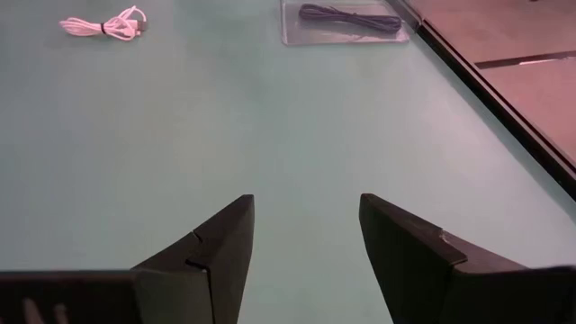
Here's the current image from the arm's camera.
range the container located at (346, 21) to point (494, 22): 2.298 metres
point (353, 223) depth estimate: 0.267 metres
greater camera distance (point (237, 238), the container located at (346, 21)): the container located at (346, 21)
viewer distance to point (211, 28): 0.449 metres
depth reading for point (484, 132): 0.341 metres
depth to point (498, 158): 0.319 metres
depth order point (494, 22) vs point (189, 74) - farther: point (494, 22)
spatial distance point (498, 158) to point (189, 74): 0.381 metres
